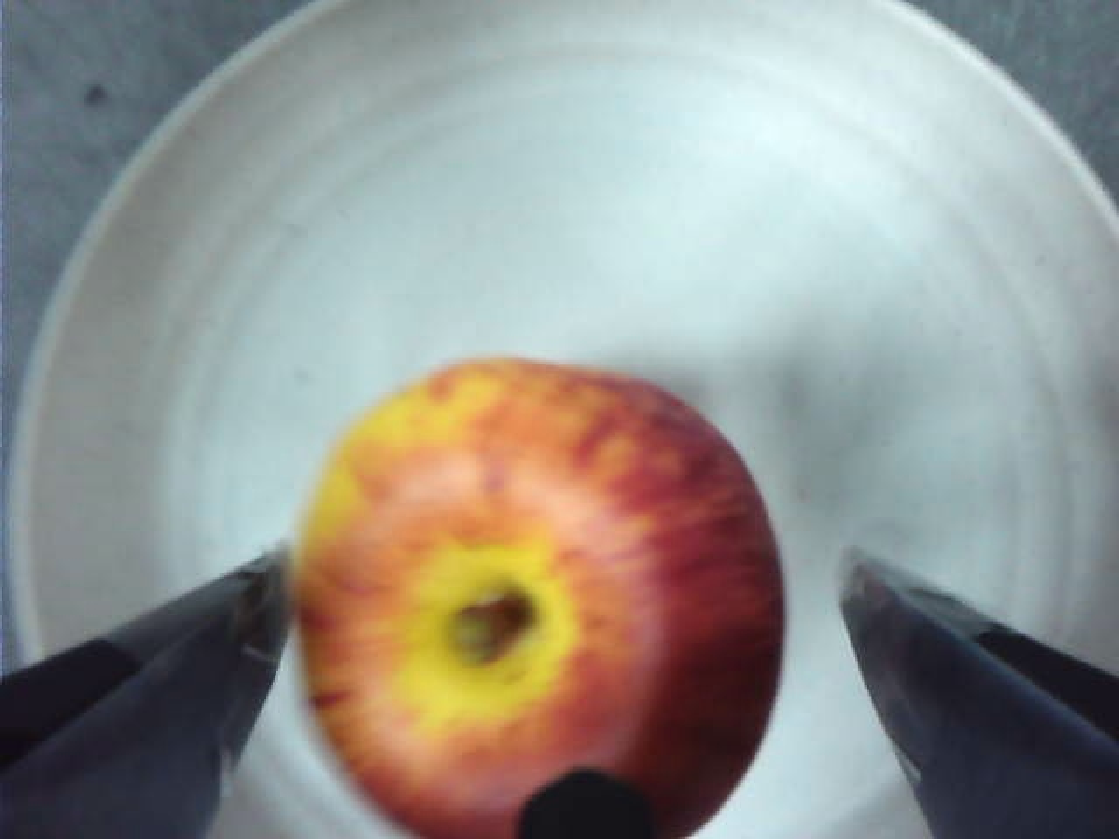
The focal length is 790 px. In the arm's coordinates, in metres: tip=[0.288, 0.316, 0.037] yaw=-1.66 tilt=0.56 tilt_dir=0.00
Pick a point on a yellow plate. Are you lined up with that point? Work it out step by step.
Yellow plate: pixel (527, 210)
Where the gripper would land: (572, 569)
Offset right in the image ≈ -0.012 m
Offset up in the image ≈ 0.076 m
Image right, in the arm's axes = (cos(yaw), sin(yaw)) = (cos(-1.66), sin(-1.66)) = (-0.089, -0.996)
Image up, in the arm's axes = (-sin(yaw), cos(yaw)) = (0.996, -0.089)
Move = offset right × image right + offset up × image up = -0.012 × (-0.089, -0.996) + 0.076 × (0.996, -0.089) = (0.077, 0.005) m
Target = tip + move = (0.288, 0.316) + (0.077, 0.005) = (0.365, 0.321) m
Length of the move = √(0.077² + 0.005²) = 0.077 m
Lined up (within 0.02 m)? 0.077 ≥ 0.02, so no
